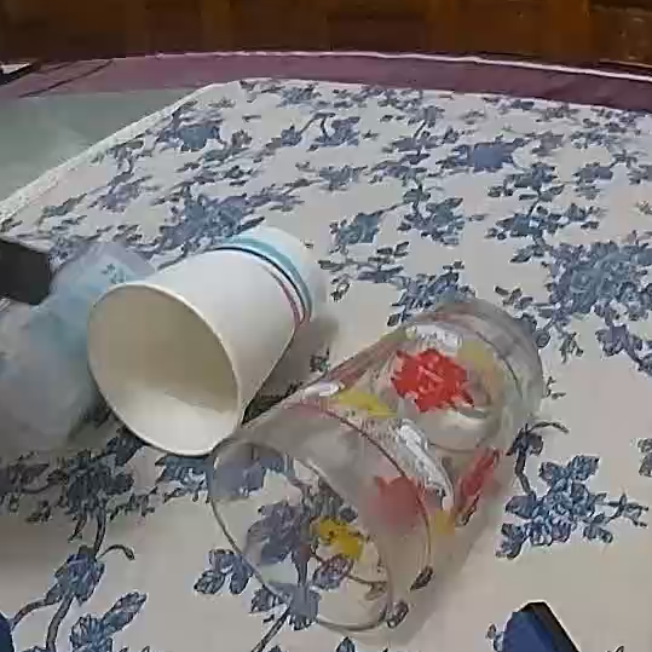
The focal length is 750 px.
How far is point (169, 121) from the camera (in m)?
0.629
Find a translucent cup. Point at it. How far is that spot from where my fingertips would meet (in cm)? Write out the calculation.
Where the fingertips would meet: pixel (263, 627), depth: about 12.9 cm
Translucent cup: pixel (352, 486), depth: about 18.3 cm
Forward = object depth - fingertip depth = 18.3 - 12.9 = 5.4 cm
Right of the fingertips: about 2.3 cm
Down from the fingertips: about -2.0 cm
Straight-line distance = sqrt(forward^2 + right^2 + down^2) = sqrt(5.4^2 + 2.3^2 + (-2.0)^2) = 6.2 cm
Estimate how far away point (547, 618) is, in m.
0.109
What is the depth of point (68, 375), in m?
0.288
